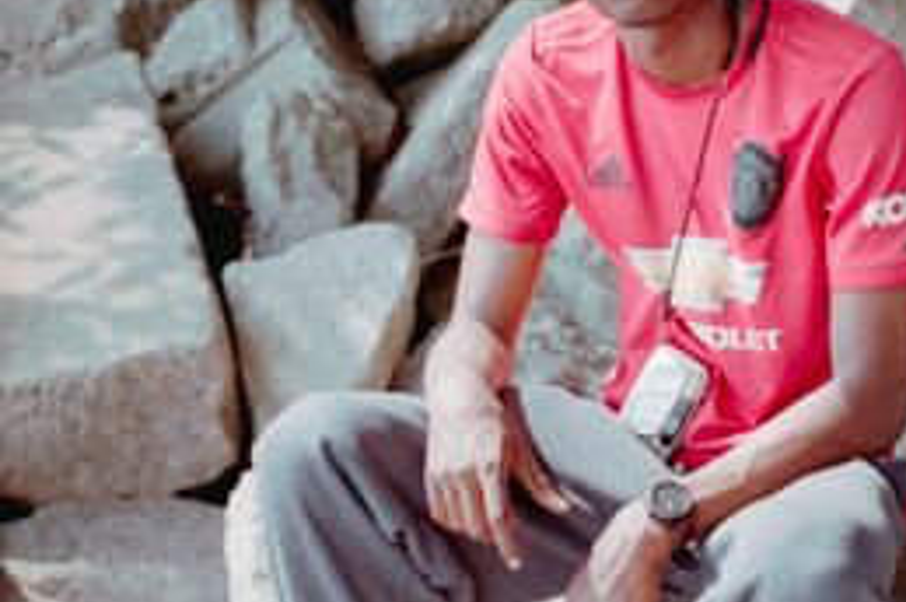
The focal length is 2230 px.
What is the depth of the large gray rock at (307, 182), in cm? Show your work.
Opposite edges: (287, 86), (286, 250)
Actual size ~ 35.2 cm
Apparent size = sqrt((287 - 286)**2 + (250 - 86)**2) = 164 px
Distance = focal length * actual size / apparent size = 2230 * 35.2 / 164 = 478.6 cm
